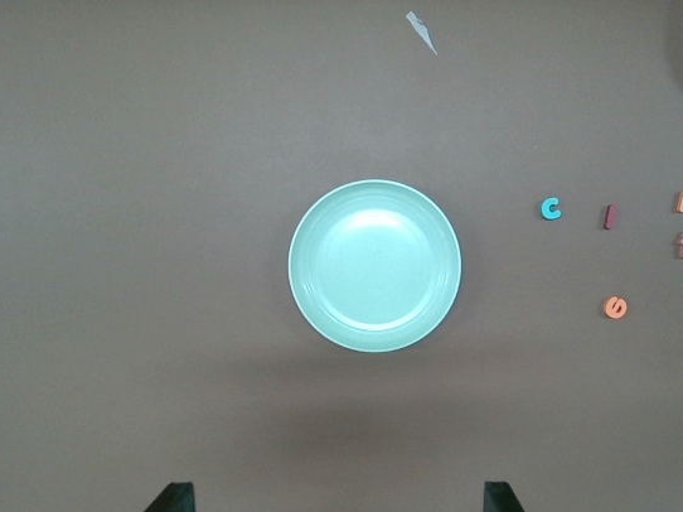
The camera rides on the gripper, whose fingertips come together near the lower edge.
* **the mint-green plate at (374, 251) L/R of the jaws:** Right
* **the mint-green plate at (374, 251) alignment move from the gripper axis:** 0.013 metres right, 0.092 metres up
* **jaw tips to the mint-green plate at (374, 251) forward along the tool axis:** 0.420 metres
